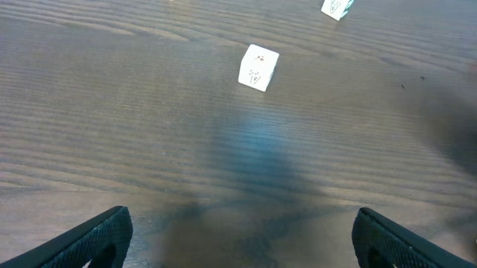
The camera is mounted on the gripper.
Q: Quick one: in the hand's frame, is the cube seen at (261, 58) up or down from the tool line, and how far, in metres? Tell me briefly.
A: 0.036 m up.
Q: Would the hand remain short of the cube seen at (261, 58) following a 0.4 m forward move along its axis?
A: No
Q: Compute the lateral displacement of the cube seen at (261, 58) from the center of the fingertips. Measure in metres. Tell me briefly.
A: Should be 0.020 m right.
